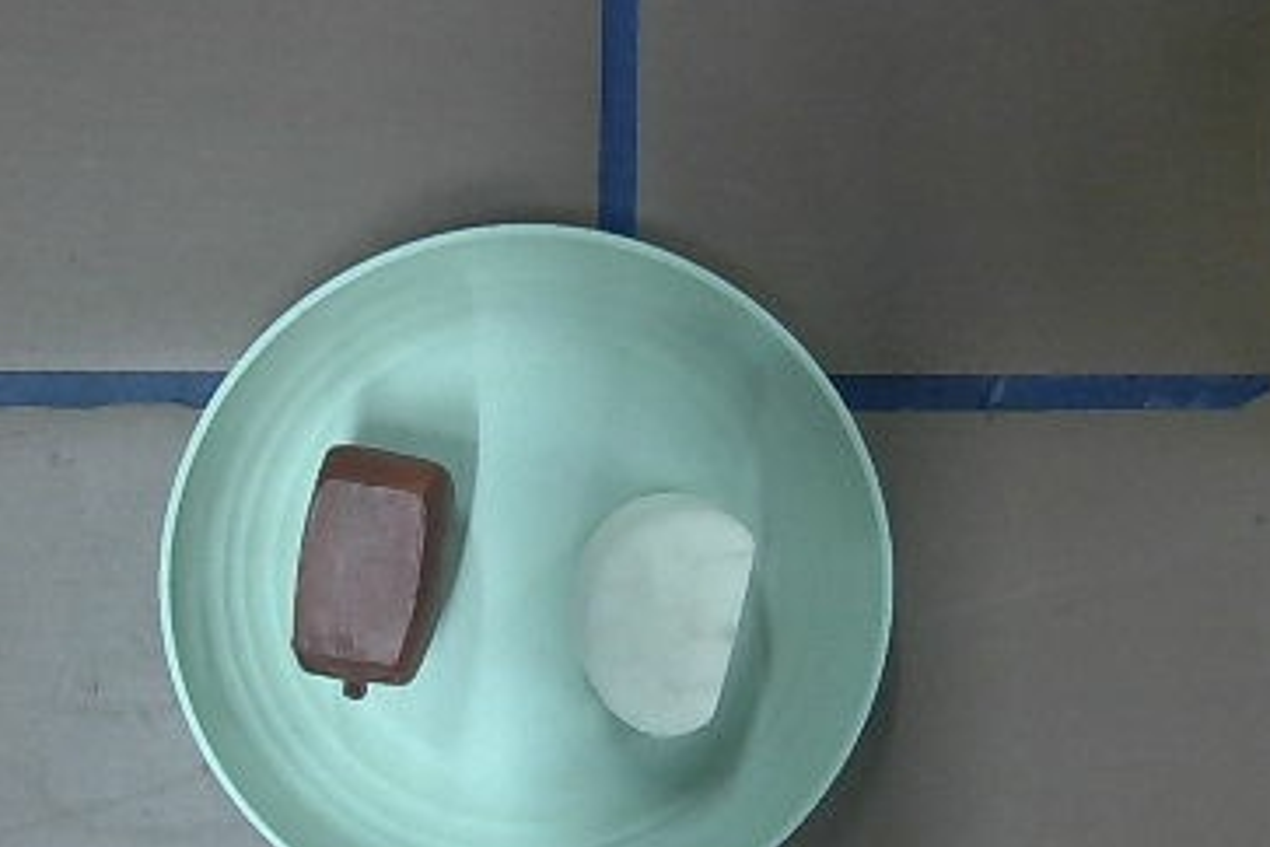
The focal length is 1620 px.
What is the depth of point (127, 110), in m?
0.437
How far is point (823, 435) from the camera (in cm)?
43.6
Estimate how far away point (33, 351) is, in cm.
45.0
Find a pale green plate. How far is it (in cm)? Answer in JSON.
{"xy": [586, 372], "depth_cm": 44.9}
